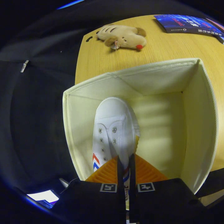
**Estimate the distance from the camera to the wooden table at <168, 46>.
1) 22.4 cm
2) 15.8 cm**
1

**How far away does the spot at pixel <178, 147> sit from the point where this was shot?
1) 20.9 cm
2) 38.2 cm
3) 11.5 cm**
1

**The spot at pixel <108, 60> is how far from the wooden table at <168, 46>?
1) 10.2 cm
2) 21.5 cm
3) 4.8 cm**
2

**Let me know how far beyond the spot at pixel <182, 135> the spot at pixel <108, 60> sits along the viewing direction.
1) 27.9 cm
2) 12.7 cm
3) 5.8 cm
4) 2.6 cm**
2

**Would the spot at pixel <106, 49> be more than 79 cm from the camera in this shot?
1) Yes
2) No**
2

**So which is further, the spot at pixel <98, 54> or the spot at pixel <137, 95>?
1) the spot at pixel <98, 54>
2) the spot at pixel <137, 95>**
1

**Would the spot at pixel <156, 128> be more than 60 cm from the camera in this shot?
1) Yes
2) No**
2

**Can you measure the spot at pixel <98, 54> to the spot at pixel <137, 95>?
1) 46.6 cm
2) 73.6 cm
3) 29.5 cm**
3

